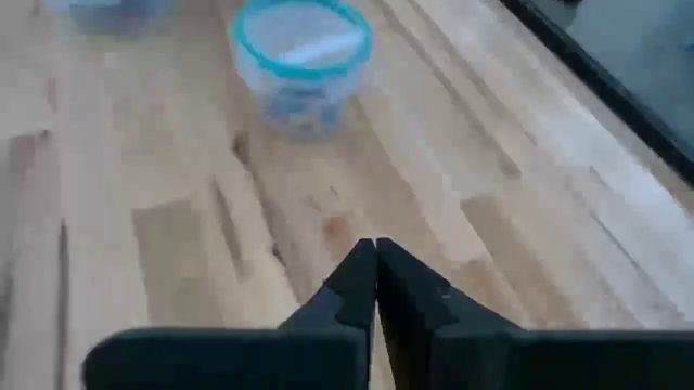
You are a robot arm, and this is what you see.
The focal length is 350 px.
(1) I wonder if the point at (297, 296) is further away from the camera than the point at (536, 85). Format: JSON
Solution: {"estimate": false}
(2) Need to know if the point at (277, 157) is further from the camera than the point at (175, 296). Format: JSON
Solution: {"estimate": true}
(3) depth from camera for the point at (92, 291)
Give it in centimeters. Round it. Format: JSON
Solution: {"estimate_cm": 23}
